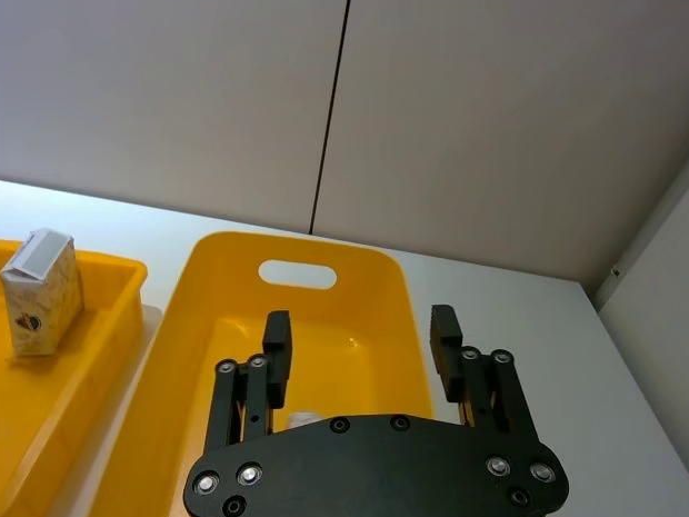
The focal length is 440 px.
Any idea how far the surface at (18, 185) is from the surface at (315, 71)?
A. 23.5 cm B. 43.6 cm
B. 43.6 cm
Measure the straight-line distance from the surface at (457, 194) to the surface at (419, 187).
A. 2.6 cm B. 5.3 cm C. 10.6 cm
B. 5.3 cm
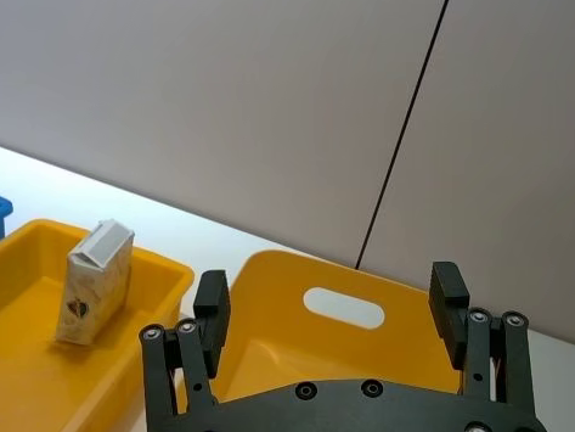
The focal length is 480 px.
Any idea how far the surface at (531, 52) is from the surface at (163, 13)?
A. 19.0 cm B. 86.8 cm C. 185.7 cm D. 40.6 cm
D. 40.6 cm
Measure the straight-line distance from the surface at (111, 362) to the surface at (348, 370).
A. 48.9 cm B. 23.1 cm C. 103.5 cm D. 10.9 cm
B. 23.1 cm
